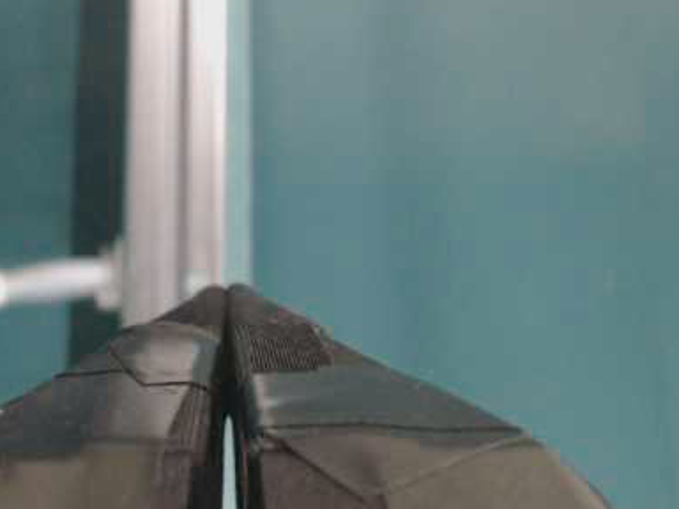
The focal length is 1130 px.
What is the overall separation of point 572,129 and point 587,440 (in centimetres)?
11.3

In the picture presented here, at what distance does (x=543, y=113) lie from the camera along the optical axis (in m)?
0.422

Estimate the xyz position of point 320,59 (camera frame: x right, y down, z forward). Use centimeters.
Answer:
(-0.7, -7.2, 41.6)

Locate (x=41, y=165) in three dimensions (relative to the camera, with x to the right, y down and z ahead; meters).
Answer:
(-0.106, -0.032, 0.395)

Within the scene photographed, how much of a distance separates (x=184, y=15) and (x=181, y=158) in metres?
0.048

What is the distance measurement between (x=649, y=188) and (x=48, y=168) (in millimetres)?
218

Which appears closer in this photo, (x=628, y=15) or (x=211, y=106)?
(x=211, y=106)

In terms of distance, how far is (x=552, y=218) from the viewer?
0.415 m

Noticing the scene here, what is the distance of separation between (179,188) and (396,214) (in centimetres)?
9.7

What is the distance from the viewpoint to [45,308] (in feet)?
1.261

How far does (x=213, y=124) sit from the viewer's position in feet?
1.132

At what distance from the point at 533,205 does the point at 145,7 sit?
0.513ft

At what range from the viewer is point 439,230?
40.9cm

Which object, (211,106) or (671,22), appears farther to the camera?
(671,22)

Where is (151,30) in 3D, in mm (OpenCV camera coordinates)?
(-60, -71, 354)

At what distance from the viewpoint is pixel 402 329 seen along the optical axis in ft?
1.309

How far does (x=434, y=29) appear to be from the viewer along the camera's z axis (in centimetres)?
42.4

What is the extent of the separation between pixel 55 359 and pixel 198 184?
0.293ft

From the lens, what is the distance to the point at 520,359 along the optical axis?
40.3 centimetres

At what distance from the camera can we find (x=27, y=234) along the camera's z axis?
389 mm
